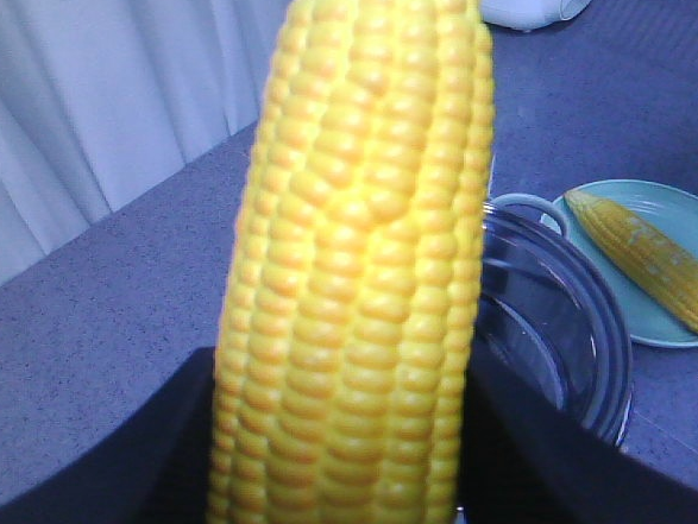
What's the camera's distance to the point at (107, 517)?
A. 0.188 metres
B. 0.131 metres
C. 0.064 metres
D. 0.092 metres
C.

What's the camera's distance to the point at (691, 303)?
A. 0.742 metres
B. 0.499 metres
B.

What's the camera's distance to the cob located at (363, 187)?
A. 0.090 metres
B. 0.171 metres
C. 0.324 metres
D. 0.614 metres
A.

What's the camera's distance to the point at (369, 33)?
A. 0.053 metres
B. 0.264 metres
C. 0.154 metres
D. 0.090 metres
D.

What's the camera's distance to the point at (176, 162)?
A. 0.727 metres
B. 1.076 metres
A.

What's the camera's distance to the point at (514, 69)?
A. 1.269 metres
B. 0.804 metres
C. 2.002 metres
B.

